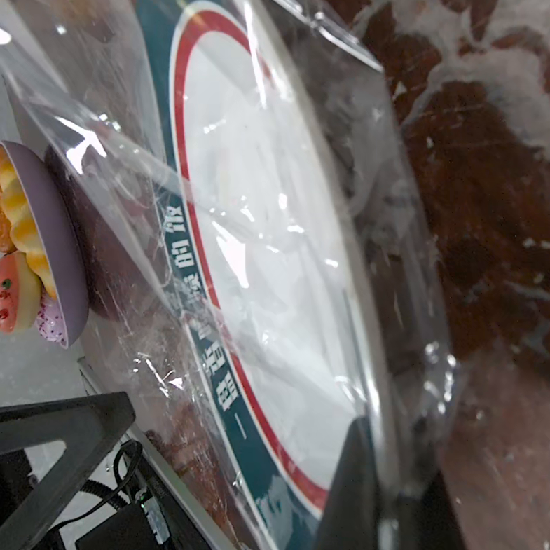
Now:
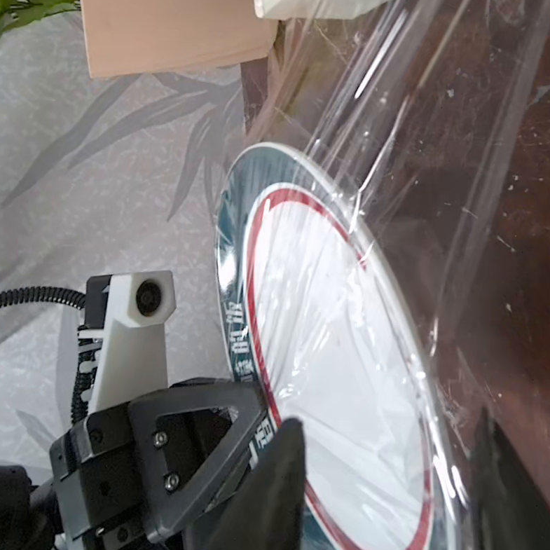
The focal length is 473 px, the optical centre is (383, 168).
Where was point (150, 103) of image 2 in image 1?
out of view
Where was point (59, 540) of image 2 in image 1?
out of view
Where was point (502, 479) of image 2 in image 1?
on the gripper
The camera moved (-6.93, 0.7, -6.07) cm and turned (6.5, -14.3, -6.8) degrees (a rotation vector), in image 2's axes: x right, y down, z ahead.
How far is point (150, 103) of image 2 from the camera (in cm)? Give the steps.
Match in image 1: out of view, so can't triangulate
Estimated depth ≈ 69.6 cm
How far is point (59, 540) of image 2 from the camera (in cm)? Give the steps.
Match in image 1: out of view, so can't triangulate
Estimated depth ≈ 27.7 cm
